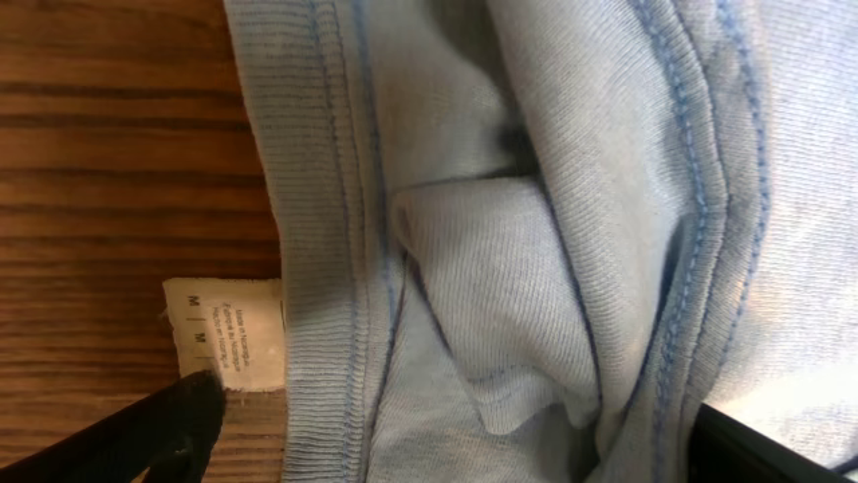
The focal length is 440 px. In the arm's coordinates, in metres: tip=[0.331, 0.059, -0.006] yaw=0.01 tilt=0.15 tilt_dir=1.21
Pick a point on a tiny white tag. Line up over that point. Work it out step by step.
Tiny white tag: at (224, 313)
Going straight down, the gripper lands at: (426, 396)
Error right in the picture: about -0.042 m
Error up in the picture: about 0.019 m
Picture right, in the arm's axes = (cos(yaw), sin(yaw)) = (cos(0.01), sin(0.01)) = (1.000, 0.010)
Picture up, in the arm's axes = (-sin(yaw), cos(yaw)) = (-0.010, 1.000)
Move = error right * picture right + error up * picture up = -0.042 * (1.000, 0.010) + 0.019 * (-0.010, 1.000) = (-0.042, 0.019) m
New position = tip + move = (0.331, 0.059) + (-0.042, 0.019) = (0.289, 0.078) m
Length of the move = sqrt((-0.042)^2 + 0.019^2) = 0.046 m
Lined up before moving (within 0.02 m)? 0.046 >= 0.02, so no
